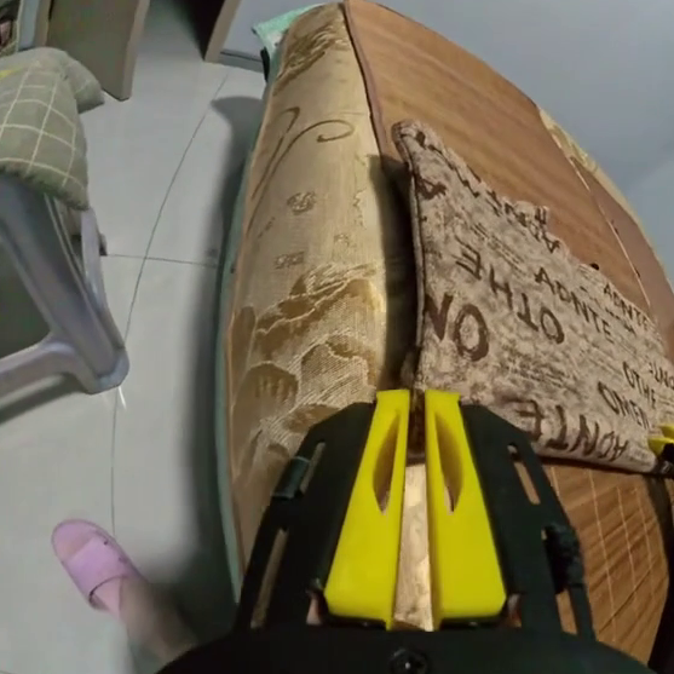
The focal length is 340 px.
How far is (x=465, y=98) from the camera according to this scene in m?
0.66

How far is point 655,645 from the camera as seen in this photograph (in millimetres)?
199

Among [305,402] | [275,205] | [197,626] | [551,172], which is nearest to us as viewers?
[305,402]

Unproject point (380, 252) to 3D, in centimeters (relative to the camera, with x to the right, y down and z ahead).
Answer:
(3.4, -7.0, 27.7)

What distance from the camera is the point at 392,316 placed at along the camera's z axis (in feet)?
0.82

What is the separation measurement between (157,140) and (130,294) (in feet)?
2.22

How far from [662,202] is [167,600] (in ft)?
11.25

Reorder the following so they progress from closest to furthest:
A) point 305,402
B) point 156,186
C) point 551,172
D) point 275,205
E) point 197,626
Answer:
point 305,402 → point 275,205 → point 197,626 → point 551,172 → point 156,186

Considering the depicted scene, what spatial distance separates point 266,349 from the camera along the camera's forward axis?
270 millimetres

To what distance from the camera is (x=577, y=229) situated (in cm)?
60.9

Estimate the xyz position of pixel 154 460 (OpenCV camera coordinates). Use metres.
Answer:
(-0.401, 0.240, 0.657)

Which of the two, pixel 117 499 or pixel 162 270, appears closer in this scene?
pixel 117 499

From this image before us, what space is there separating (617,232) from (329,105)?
101.2 cm

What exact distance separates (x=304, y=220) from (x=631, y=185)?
3.11 metres

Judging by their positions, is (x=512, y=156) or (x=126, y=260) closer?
(x=512, y=156)

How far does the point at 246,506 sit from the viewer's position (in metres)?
0.24

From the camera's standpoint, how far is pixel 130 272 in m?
0.83

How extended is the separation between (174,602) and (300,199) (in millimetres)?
744

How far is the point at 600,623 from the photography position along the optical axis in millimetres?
192

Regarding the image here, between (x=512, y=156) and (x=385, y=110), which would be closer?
(x=385, y=110)

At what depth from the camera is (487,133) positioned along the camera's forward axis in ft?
1.95

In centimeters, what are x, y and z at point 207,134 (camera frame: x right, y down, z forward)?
(-51.2, -76.7, 117.4)

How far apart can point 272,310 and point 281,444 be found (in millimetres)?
109
